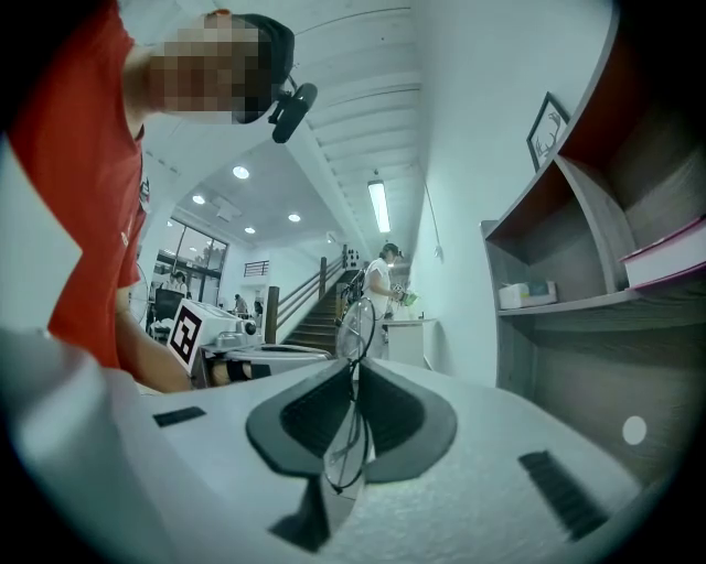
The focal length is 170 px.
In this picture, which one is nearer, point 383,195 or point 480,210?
point 480,210

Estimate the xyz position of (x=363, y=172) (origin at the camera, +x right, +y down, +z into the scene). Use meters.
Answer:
(0.110, -1.449, 2.039)

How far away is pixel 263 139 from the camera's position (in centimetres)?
121.9

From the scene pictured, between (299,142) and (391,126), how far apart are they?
964mm

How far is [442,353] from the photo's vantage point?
4.635 ft

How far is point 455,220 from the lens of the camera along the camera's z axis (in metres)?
0.97

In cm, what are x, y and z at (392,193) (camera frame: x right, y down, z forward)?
(58.3, -134.9, 243.0)

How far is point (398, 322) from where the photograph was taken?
4.070 ft

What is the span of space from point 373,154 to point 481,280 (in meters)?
1.89

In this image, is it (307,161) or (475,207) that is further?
(307,161)

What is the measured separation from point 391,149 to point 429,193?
740 millimetres

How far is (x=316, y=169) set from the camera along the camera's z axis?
5.568 ft

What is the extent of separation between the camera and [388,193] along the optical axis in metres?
2.43

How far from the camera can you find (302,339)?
3112mm

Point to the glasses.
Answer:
(355, 329)

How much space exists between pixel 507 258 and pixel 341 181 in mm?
2364

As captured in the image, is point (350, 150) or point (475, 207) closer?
point (475, 207)

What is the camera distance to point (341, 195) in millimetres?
2357
